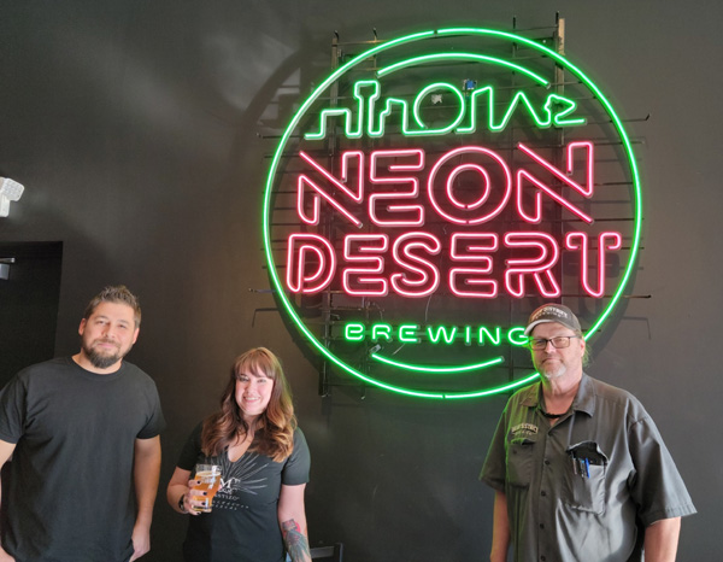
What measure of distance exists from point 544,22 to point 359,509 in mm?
3035

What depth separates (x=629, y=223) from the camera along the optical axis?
307 centimetres

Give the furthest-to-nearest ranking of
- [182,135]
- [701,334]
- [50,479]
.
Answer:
1. [182,135]
2. [701,334]
3. [50,479]

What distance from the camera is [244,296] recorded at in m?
3.44

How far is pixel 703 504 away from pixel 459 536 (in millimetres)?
1254

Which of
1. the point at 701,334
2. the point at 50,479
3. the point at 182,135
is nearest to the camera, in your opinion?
the point at 50,479

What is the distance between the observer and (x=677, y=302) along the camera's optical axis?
2.99m

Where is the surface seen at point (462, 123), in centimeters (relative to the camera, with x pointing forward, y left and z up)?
(325, -59, 92)

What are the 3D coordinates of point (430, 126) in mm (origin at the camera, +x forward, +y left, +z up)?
(3346, -416, 931)

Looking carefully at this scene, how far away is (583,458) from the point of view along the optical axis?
203 centimetres

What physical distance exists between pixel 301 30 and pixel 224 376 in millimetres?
2232

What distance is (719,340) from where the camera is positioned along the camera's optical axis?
9.61ft

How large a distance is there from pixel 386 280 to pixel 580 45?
70.3 inches

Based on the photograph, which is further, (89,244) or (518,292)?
(89,244)

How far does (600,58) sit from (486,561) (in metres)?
2.89

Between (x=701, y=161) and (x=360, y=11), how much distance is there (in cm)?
219

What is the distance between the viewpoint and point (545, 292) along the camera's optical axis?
293 centimetres

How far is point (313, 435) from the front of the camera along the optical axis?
326 cm

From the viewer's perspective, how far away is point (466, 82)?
318 cm

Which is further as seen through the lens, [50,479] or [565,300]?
[565,300]

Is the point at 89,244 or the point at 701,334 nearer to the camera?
the point at 701,334

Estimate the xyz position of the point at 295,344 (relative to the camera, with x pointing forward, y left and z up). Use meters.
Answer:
(3.33, 0.39, -0.38)

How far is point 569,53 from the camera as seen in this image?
10.7ft
